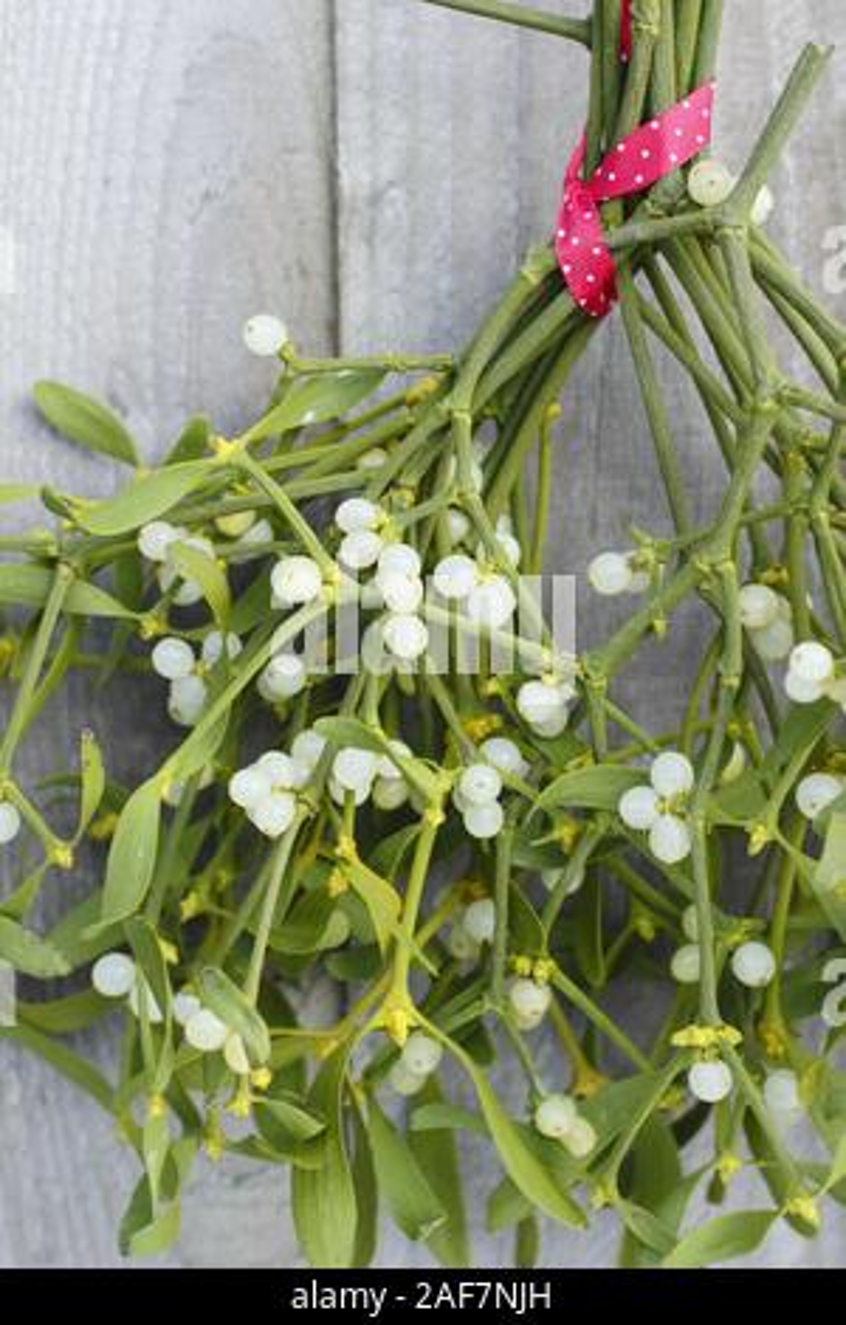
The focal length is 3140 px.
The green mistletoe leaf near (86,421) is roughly 10 millimetres across.
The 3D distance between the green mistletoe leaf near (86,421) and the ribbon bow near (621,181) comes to 123 millimetres.
